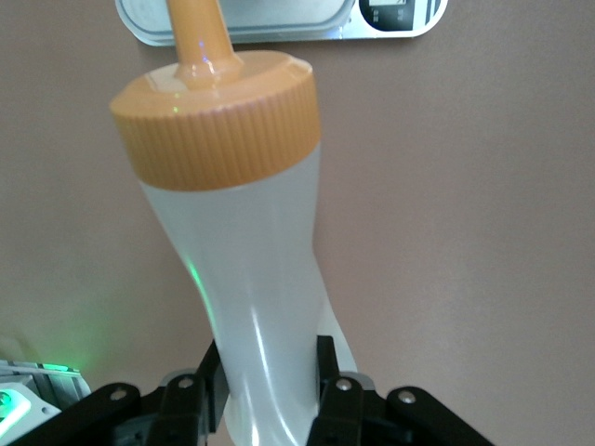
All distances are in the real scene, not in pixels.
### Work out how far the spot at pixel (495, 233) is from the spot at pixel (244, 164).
About 25.6 centimetres

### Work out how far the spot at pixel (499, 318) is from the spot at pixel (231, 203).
About 30.1 centimetres

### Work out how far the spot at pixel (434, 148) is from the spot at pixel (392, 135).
About 3.2 centimetres

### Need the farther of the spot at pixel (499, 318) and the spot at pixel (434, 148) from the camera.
The spot at pixel (499, 318)

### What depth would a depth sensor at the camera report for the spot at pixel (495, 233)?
About 28.1 centimetres

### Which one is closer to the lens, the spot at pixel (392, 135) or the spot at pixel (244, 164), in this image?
The spot at pixel (244, 164)

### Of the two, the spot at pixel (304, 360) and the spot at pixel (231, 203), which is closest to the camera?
The spot at pixel (231, 203)

